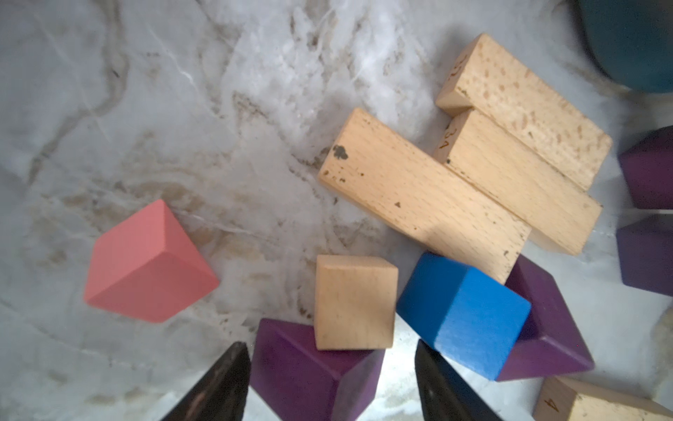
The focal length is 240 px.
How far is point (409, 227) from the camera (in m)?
0.09
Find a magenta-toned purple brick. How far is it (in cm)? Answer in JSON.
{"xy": [550, 351], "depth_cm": 8.6}
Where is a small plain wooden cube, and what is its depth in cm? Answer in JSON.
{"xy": [356, 281], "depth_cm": 8.5}
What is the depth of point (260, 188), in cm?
9.4
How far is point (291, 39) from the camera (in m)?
0.09
